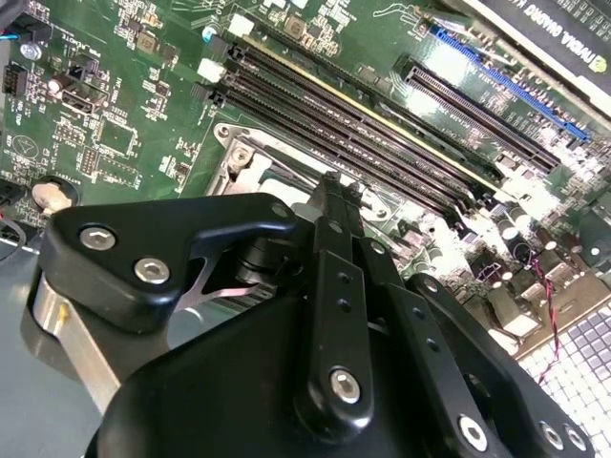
1. Which has more distance from the camera: the spot at (124, 216) or the spot at (97, 109)?
the spot at (97, 109)
2. Determine the distance from the spot at (468, 359) to the spot at (124, 216).
8.9 centimeters
3. depth from camera for the spot at (439, 284)
12.1 centimeters
